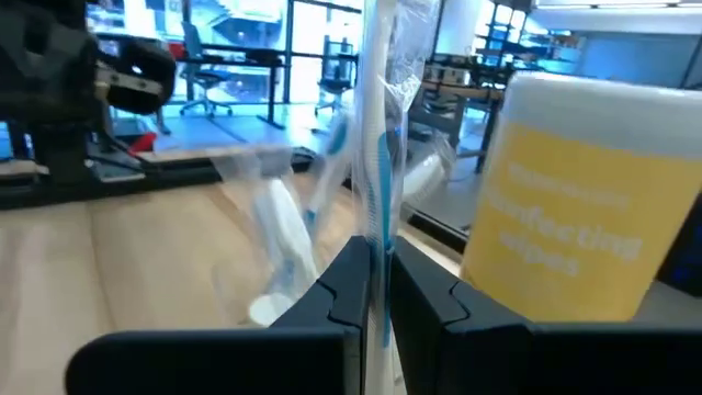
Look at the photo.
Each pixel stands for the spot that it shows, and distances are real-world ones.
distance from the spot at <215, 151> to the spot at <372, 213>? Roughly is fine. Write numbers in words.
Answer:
Sixty-one centimetres.
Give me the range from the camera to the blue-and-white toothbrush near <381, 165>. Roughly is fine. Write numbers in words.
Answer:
Ten centimetres.
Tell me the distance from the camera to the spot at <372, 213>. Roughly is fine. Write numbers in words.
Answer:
Ten centimetres.
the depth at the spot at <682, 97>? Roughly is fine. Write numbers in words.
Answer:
Fifteen centimetres.
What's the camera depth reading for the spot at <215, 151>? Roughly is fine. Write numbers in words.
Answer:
Sixty-five centimetres.
